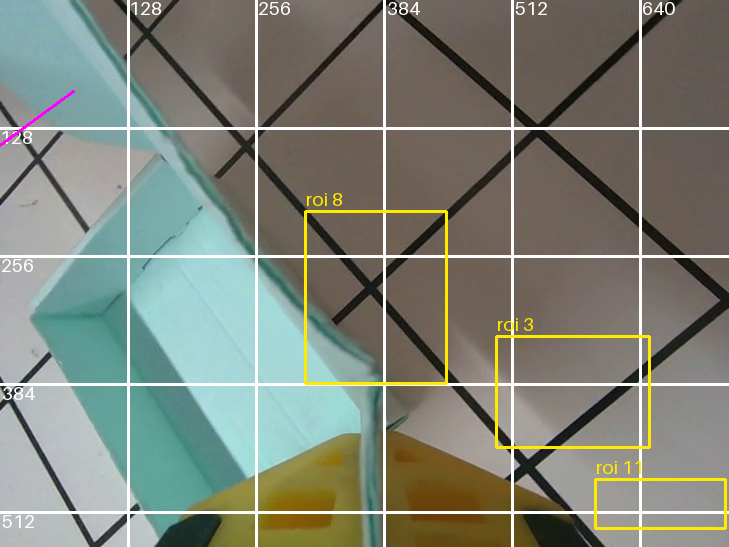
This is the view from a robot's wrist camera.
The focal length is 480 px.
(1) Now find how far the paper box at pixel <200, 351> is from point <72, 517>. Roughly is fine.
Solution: 118 mm
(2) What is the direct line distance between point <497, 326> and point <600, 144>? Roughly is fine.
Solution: 87 mm
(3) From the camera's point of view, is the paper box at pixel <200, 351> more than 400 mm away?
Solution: nope
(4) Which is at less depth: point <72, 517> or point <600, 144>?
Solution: point <600, 144>
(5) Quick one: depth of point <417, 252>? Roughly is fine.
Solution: 218 mm
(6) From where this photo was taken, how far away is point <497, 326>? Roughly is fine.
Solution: 205 mm
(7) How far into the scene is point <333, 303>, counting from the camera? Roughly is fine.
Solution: 226 mm
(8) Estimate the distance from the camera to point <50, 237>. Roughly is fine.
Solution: 278 mm
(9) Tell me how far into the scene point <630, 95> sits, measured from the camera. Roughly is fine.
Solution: 201 mm
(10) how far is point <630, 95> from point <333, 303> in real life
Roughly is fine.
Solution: 155 mm
